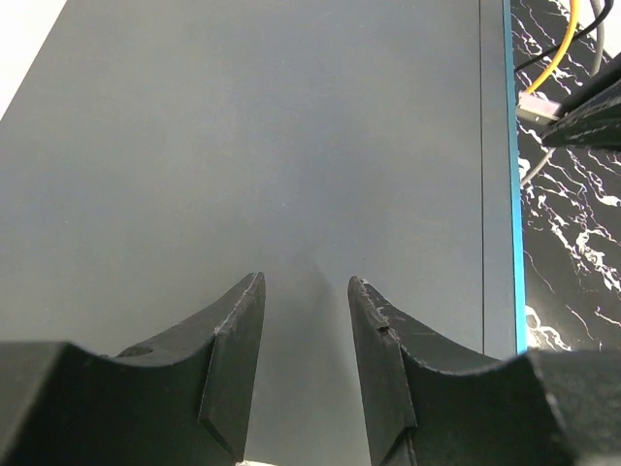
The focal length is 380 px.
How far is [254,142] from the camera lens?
0.200 m

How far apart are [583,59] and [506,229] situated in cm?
62.7

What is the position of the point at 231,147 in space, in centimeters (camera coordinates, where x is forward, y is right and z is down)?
(19.8, -4.2, -4.7)

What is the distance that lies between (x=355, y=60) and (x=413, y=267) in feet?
0.430

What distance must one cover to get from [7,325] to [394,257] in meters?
0.171

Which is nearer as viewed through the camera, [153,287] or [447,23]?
[153,287]

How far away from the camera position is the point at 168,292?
16.8cm

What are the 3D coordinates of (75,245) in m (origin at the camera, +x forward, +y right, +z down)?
(0.170, -0.108, 0.004)

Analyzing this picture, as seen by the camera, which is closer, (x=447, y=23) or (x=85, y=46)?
(x=85, y=46)

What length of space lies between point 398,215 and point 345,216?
0.089 ft

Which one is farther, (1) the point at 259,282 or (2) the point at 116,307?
(2) the point at 116,307

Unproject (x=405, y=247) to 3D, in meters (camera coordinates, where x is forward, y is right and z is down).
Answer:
(0.187, 0.046, 0.005)

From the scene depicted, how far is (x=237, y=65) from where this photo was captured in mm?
218

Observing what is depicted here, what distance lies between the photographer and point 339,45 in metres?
0.231

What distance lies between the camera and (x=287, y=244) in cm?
18.2

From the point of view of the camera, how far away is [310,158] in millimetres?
200

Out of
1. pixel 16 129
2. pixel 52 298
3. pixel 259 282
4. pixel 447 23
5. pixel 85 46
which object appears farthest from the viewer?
pixel 447 23

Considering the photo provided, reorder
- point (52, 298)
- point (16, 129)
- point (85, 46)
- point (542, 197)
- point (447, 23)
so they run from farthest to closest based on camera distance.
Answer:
point (542, 197), point (447, 23), point (85, 46), point (16, 129), point (52, 298)

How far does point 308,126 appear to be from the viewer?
207mm

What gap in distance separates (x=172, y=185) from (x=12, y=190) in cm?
7.3

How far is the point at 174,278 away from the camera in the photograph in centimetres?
17.1

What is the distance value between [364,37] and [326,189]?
11.2 centimetres

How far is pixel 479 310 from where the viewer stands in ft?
0.585
